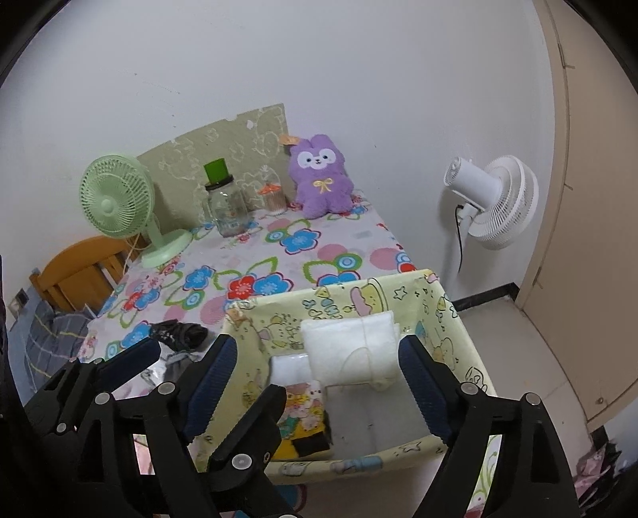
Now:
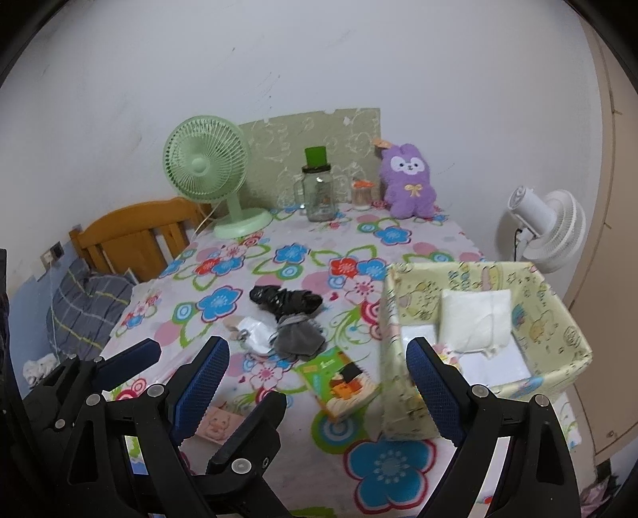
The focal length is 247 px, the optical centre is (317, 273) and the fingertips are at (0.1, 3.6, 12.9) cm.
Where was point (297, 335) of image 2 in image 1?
[178, 374]
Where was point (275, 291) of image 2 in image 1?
[167, 328]
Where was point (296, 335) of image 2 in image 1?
[177, 375]
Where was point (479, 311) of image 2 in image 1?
[347, 345]
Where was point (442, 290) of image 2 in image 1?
[301, 321]
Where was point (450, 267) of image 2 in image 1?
[304, 295]
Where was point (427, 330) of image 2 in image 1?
[302, 361]
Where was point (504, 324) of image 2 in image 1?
[386, 355]
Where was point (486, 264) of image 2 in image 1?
[356, 284]
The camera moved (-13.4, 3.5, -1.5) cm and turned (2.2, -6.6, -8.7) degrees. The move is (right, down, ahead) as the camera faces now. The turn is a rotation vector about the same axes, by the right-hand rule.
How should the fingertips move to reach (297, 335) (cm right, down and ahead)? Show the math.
Same point in image 1: (178, 374)
Lens distortion: too large to triangulate
Depth ~ 27.1 cm
Right of the camera ~ -2.2 cm
Down from the camera ~ 7.1 cm
Offset = (right, down, depth) - fingertips = (-2.2, 7.1, 27.1) - (0.1, 3.6, 12.9) = (-2.3, 3.5, 14.2) cm
Between the fingers? no
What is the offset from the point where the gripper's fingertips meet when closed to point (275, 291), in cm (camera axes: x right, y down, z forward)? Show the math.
Same point in image 1: (167, 328)
Lens distortion: too large to triangulate
Depth ~ 33.9 cm
Right of the camera = (x - centre x) * depth / focal length = (275 - 317) * 33.9 / 247 = -5.8 cm
Down from the camera = (y - centre y) * depth / focal length = (291 - 273) * 33.9 / 247 = 2.5 cm
Offset = (right, down, depth) - fingertips = (-5.8, 2.5, 33.9) - (0.1, 3.6, 12.9) = (-5.9, -1.1, 21.0) cm
Between the fingers? no
